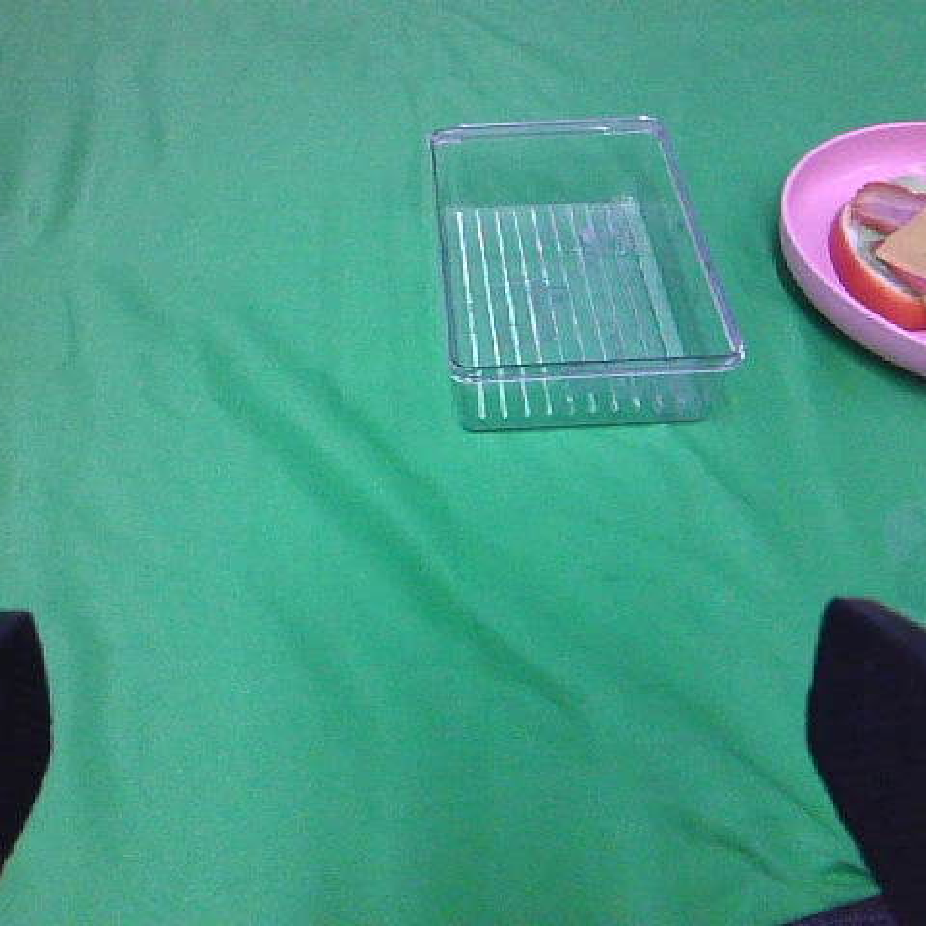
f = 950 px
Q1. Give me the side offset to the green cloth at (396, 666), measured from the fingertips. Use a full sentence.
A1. To be in line with the green cloth at (396, 666), the fingertips should slide 0.4 inches to the left.

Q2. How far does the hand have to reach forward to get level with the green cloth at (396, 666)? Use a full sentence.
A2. Looking down the gripper's axis, the fingertips are behind the green cloth at (396, 666) by 8.7 inches.

